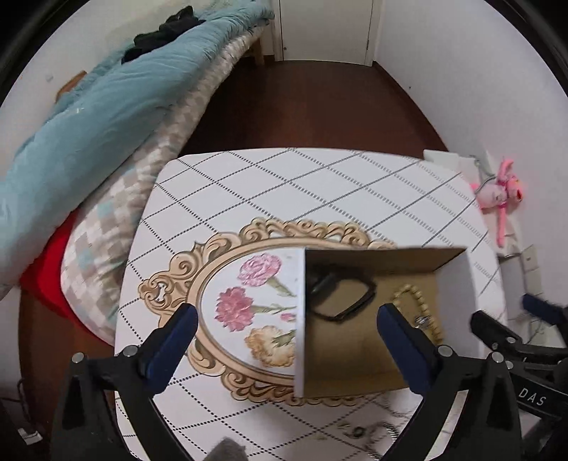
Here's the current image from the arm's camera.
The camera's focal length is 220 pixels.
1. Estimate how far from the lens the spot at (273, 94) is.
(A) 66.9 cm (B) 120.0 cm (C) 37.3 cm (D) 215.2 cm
(B) 120.0 cm
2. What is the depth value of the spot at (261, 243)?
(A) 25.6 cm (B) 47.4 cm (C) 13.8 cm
(A) 25.6 cm
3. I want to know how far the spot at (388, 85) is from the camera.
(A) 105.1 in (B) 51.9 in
(B) 51.9 in
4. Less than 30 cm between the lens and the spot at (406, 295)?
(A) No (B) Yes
(B) Yes
